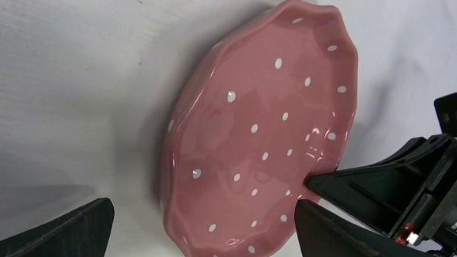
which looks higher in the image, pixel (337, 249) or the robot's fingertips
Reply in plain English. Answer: In the image, the robot's fingertips appear higher than pixel (337, 249).
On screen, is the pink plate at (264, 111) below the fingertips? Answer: No.
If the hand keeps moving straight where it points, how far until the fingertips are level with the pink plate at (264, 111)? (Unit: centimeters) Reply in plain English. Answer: The approach-axis offset between the TCP and the pink plate at (264, 111) is 8.0 cm.
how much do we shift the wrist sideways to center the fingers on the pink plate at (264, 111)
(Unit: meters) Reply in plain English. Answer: The side-to-side move that centers the gripper on the pink plate at (264, 111) is 0.038 m right.
